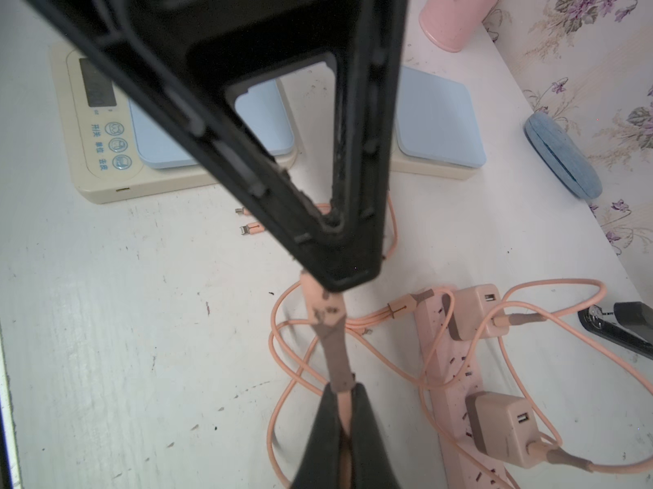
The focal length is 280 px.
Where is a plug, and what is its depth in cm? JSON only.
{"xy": [501, 415], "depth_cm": 20.9}
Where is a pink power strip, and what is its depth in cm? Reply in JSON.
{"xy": [449, 420], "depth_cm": 23.7}
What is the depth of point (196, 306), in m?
0.219
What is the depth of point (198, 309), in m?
0.218
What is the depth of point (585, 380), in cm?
33.8
